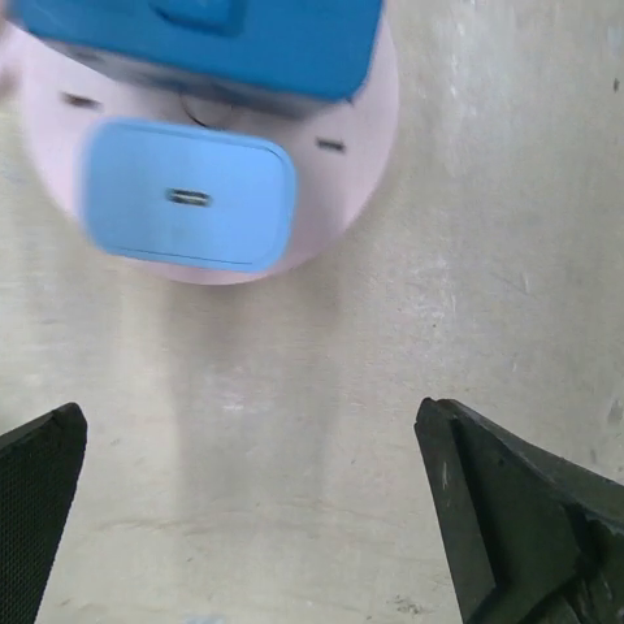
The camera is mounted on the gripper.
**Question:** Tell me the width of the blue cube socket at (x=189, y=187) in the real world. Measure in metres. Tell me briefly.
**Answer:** Just about 0.027 metres.

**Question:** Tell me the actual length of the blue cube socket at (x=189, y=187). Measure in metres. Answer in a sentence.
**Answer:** It measures roughly 0.041 metres.

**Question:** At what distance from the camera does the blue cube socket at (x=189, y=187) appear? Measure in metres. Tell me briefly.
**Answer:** 0.109 metres.

